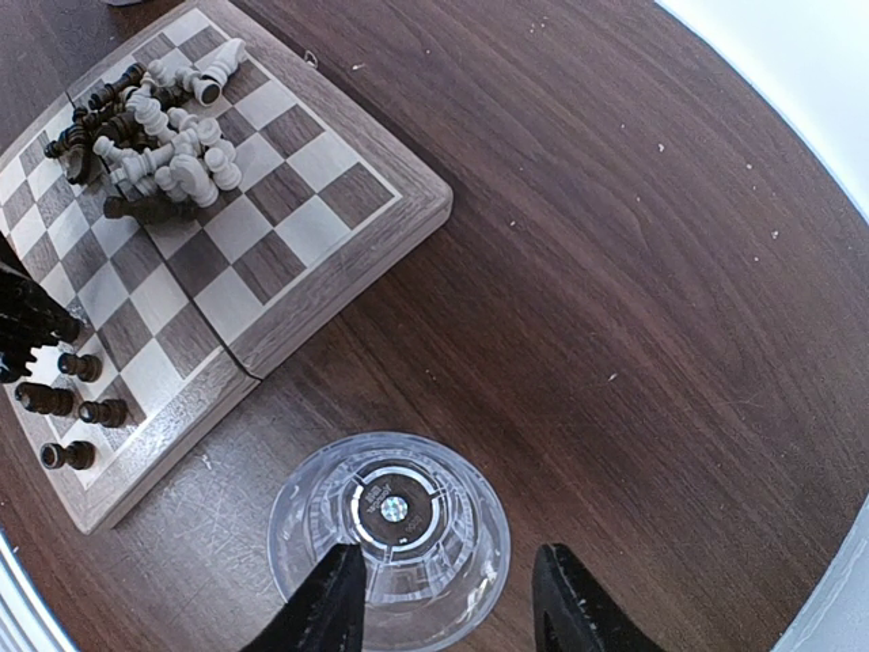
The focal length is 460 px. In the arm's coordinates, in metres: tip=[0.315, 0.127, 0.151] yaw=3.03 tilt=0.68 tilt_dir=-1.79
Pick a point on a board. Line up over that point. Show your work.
Board: at (192, 306)
Going straight down, the gripper lands at: (425, 498)
Gap right in the picture: about -0.123 m
Gap up in the picture: about 0.095 m
Picture right, in the arm's axes = (cos(yaw), sin(yaw)) = (cos(3.03), sin(3.03)) = (-0.994, 0.111)
Picture up, in the arm's axes = (-sin(yaw), cos(yaw)) = (-0.111, -0.994)
Move = gap right * picture right + gap up * picture up = -0.123 * (-0.994, 0.111) + 0.095 * (-0.111, -0.994) = (0.112, -0.108) m
Target = tip + move = (0.315, 0.127) + (0.112, -0.108) = (0.427, 0.019) m
Length of the move = sqrt(0.112^2 + (-0.108)^2) = 0.156 m
Lined up to begin with (within 0.02 m)? 0.156 >= 0.02, so no
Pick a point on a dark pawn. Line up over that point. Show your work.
Dark pawn: at (86, 367)
Going straight down, the gripper lands at: (425, 498)
Gap right in the picture: about -0.184 m
Gap up in the picture: about 0.058 m
Picture right, in the arm's axes = (cos(yaw), sin(yaw)) = (cos(3.03), sin(3.03)) = (-0.994, 0.111)
Picture up, in the arm's axes = (-sin(yaw), cos(yaw)) = (-0.111, -0.994)
Move = gap right * picture right + gap up * picture up = -0.184 * (-0.994, 0.111) + 0.058 * (-0.111, -0.994) = (0.176, -0.078) m
Target = tip + move = (0.315, 0.127) + (0.176, -0.078) = (0.491, 0.049) m
Length of the move = sqrt(0.176^2 + (-0.078)^2) = 0.193 m
Lined up to begin with (within 0.02 m)? 0.193 >= 0.02, so no
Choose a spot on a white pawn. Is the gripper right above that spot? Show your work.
White pawn: at (224, 170)
Going straight down, the gripper lands at: (425, 498)
Gap right in the picture: about -0.109 m
Gap up in the picture: about 0.165 m
Picture right, in the arm's axes = (cos(yaw), sin(yaw)) = (cos(3.03), sin(3.03)) = (-0.994, 0.111)
Picture up, in the arm's axes = (-sin(yaw), cos(yaw)) = (-0.111, -0.994)
Move = gap right * picture right + gap up * picture up = -0.109 * (-0.994, 0.111) + 0.165 * (-0.111, -0.994) = (0.090, -0.176) m
Target = tip + move = (0.315, 0.127) + (0.090, -0.176) = (0.405, -0.049) m
Length of the move = sqrt(0.090^2 + (-0.176)^2) = 0.198 m
Lined up (within 0.02 m)? 0.198 >= 0.02, so no
